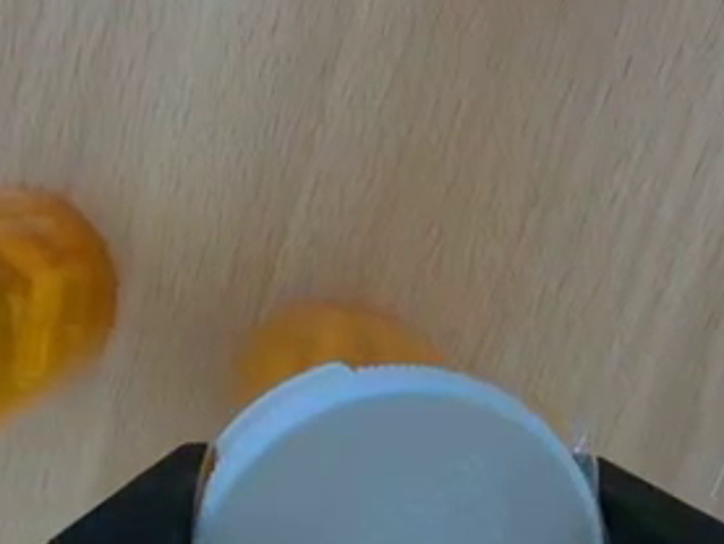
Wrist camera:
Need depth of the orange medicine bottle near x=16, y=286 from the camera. Roughly 11.5 centimetres from the viewpoint.
